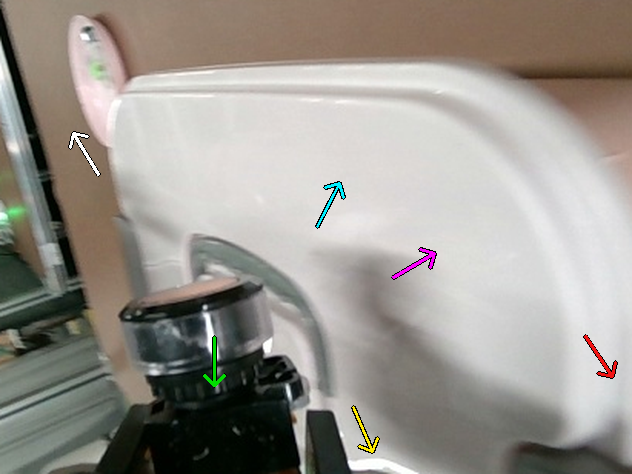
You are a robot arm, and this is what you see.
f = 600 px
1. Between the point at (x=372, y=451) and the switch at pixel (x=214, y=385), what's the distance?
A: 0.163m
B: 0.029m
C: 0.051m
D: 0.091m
D
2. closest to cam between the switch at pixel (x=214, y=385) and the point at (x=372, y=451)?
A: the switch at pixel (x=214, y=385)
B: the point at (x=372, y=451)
A
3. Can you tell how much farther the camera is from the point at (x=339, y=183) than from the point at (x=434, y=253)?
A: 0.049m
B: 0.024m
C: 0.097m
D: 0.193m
B
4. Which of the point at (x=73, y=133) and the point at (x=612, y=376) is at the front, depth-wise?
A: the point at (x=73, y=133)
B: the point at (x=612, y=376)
B
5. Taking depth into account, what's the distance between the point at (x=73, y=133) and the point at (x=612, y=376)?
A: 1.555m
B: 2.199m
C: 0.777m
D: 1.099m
D
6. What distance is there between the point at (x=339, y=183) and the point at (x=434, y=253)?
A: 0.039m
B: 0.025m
A
